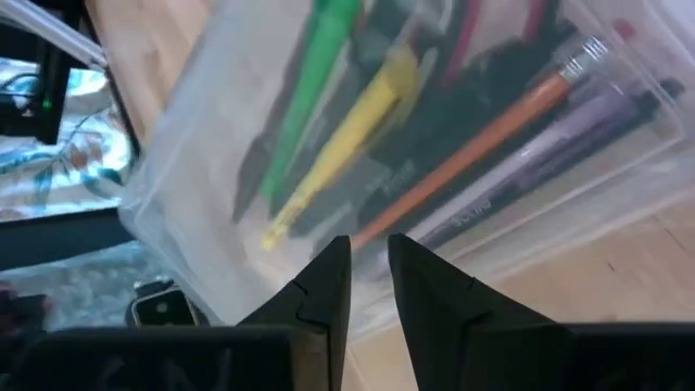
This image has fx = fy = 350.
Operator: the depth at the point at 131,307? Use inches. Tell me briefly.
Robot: 11.5 inches from the camera.
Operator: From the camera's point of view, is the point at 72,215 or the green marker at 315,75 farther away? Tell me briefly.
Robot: The point at 72,215, I'd say.
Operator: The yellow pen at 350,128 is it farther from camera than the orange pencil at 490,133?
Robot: yes
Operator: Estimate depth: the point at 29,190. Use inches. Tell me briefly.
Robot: 94.8 inches.
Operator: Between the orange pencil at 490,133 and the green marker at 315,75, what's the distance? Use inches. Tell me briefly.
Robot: They're about 4.2 inches apart.
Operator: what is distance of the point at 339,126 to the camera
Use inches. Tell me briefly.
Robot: The camera is 7.7 inches from the point at 339,126.
